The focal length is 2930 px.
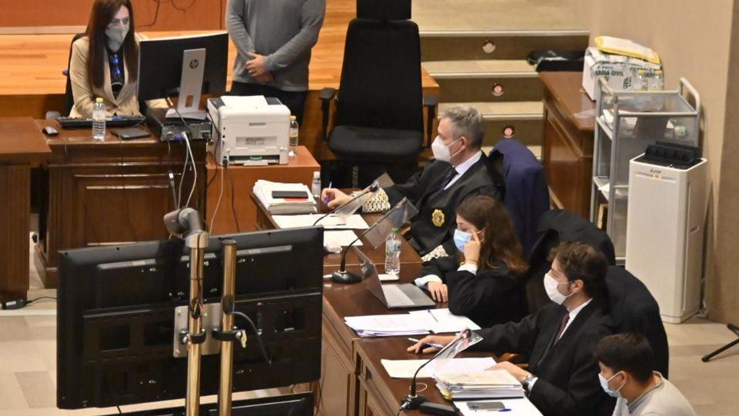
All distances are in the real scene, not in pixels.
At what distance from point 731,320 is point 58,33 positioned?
7.42 metres

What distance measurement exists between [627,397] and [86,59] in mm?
7457

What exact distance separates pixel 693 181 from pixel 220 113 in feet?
8.43

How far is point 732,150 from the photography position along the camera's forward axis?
15559 mm

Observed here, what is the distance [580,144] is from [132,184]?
2.87 metres

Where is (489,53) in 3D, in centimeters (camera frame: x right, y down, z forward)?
(86, -111, 2100)

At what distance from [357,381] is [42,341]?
4.12 metres

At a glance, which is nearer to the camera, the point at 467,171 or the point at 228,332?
the point at 228,332

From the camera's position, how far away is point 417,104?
17.9 m

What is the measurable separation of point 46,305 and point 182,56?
4.97ft

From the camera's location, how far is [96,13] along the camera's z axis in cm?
1605

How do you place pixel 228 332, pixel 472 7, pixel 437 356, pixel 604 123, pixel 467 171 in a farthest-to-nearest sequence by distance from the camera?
pixel 472 7, pixel 604 123, pixel 467 171, pixel 437 356, pixel 228 332

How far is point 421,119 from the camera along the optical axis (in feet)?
59.0

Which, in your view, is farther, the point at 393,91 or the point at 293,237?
the point at 393,91

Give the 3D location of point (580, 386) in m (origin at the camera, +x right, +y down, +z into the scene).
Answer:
(0.73, 0.61, 10.08)

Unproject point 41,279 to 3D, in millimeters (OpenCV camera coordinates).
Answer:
(-1824, 398, 16332)

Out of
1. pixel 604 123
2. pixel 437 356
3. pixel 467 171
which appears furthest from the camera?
pixel 604 123

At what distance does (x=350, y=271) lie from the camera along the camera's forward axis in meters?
12.3

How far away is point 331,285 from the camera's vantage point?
39.5ft

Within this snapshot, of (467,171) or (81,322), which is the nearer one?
(81,322)

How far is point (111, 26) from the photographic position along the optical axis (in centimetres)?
1614

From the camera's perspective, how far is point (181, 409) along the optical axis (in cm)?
811

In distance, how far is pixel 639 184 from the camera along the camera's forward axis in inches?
617
